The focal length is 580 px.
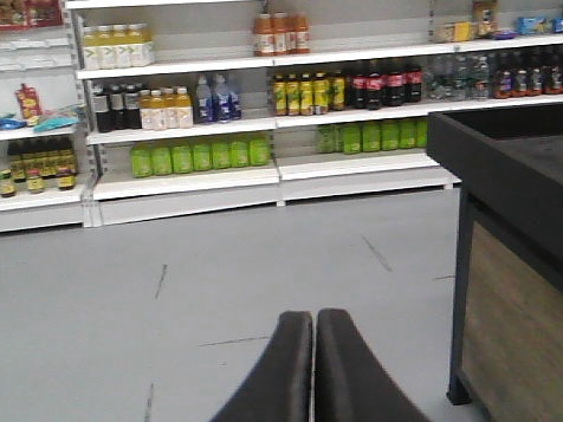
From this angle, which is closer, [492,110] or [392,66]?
[492,110]

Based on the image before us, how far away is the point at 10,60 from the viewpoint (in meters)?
2.904

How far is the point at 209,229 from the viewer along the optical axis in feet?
8.831

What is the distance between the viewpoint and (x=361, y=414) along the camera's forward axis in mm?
79

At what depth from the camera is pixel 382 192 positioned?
298.7 cm

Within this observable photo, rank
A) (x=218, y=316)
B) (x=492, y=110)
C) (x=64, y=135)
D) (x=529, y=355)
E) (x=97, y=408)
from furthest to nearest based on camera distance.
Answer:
(x=64, y=135) → (x=218, y=316) → (x=97, y=408) → (x=492, y=110) → (x=529, y=355)

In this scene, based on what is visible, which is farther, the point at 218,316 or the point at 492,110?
the point at 218,316

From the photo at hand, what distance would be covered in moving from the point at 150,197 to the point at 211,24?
3.009 ft

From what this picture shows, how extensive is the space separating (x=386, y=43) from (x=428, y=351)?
190.7 cm

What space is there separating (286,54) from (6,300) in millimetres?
1623

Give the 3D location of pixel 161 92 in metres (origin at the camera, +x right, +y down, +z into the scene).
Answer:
(-0.561, -0.553, 2.767)

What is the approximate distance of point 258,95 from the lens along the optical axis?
3.109 m

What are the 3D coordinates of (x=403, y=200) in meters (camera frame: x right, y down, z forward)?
(0.603, -0.053, 2.877)

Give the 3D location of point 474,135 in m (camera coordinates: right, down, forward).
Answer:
(0.354, -0.139, 1.064)

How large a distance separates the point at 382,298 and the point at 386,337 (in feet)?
0.780

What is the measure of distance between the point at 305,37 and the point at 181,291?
1.432 m

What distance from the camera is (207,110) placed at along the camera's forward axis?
111.65 inches

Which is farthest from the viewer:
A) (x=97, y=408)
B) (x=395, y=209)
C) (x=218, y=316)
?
(x=395, y=209)

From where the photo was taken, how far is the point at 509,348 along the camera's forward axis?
1144mm

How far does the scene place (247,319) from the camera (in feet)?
6.349

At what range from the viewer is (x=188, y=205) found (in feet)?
9.352

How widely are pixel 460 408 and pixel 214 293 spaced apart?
0.974 m

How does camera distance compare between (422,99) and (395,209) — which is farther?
(422,99)
